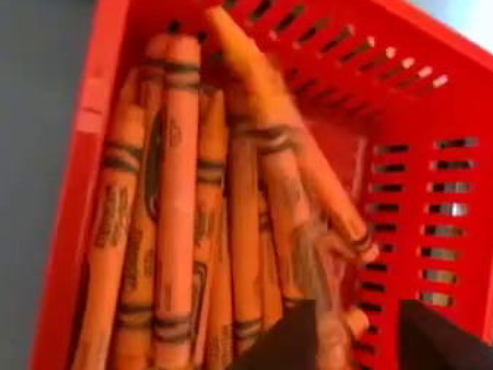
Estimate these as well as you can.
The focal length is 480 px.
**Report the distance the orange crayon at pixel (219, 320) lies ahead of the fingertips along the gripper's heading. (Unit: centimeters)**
1.8

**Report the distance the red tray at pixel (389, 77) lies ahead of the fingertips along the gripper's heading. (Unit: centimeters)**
5.1

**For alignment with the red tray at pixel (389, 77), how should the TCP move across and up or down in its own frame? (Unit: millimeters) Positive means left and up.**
[-12, 53]

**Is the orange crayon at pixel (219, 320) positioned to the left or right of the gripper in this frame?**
left

